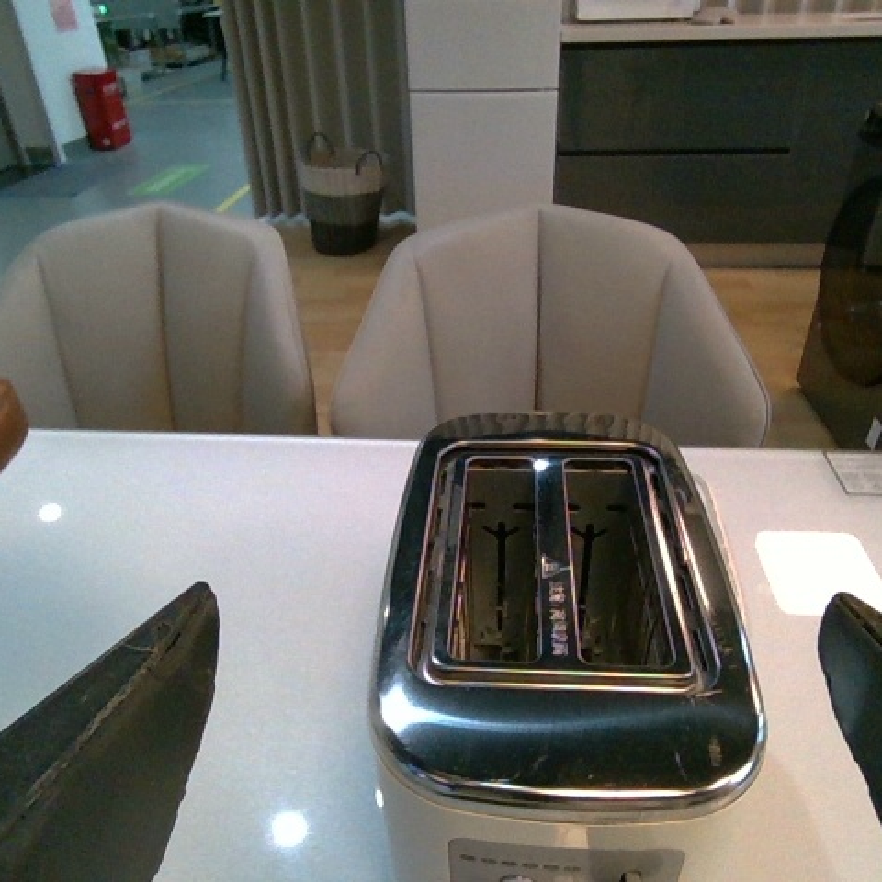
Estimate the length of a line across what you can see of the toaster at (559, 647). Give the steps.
Physical size ~ 15.0 cm
Endpoints: (375, 647), (748, 647)
Size in the image = 748 - 375 = 373 px
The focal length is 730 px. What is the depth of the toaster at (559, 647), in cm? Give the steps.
Distance from the camera = focal length * physical size / size in the image = 730 * 15.0 / 373 = 29.4 cm
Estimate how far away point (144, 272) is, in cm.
95.4
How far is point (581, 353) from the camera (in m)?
0.914
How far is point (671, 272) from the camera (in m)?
0.877
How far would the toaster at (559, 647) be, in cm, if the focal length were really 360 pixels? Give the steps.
Distance from the camera = focal length * physical size / size in the image = 360 * 15.0 / 373 = 14.5 cm
